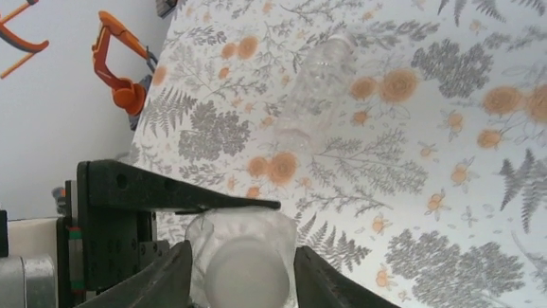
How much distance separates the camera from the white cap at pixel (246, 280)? 14 cm
